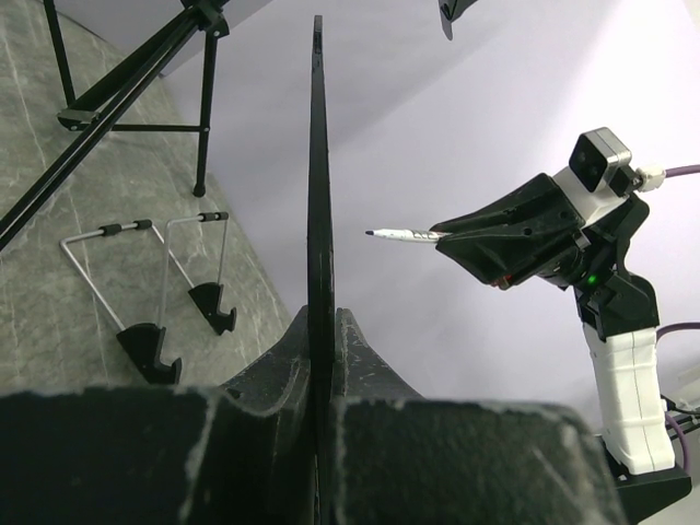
Tell me the distance from the viewpoint to the spot at <383, 124>. Round it. Reply in plain English.
The depth is 0.80 metres.
Tell me the distance from the viewpoint to the spot at <131, 92>. Round it. Reply in plain English.
The depth is 0.37 metres.
Tell me the distance from the viewpoint to the spot at <160, 172>. Round it. Reply in plain English.
The depth is 0.63 metres.
Tell me the distance from the viewpoint to the spot at <490, 149>. Round it. Reply in plain English.
The depth is 0.78 metres.
